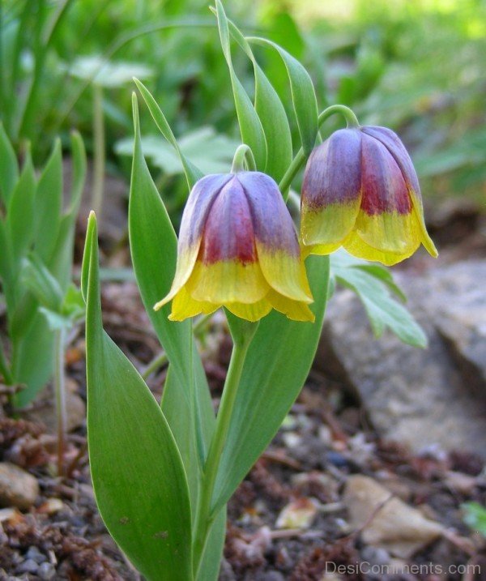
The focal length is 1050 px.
<question>For a two-finger grasp, how wide is the flower near [238, 251]? No need to be exact.</question>
<answer>~0.02 m</answer>
<question>From where the camera stands, is the rock near [386, 519] or the grey-green leaf near [269, 114] closer?</question>
<answer>the grey-green leaf</answer>
<question>Which is nearest the camera out of the green stem near [218, 450] and the flower near [238, 251]?</question>
<answer>the flower</answer>
<question>What's the physical length of the green leaf near [173, 335]? No need to be exact.</question>
<answer>~0.09 m</answer>
